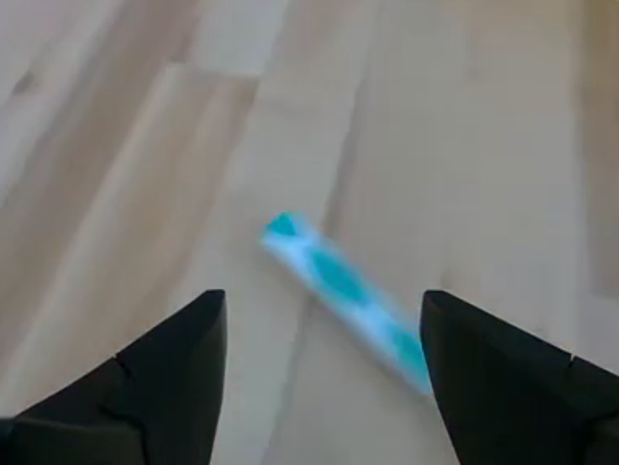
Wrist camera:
1. Can you tell me whether pixel (25, 76) or pixel (130, 291) is closer to the camera?
pixel (130, 291)
2. Any idea how far pixel (209, 442) is from pixel (284, 122)? No need to be exact. Spell it out.
one hundred fifty-six millimetres
3. Work out how much farther pixel (10, 15) lies from the camera than pixel (209, 442) does. No need to be exact. Spell it out.
one hundred sixty-two millimetres
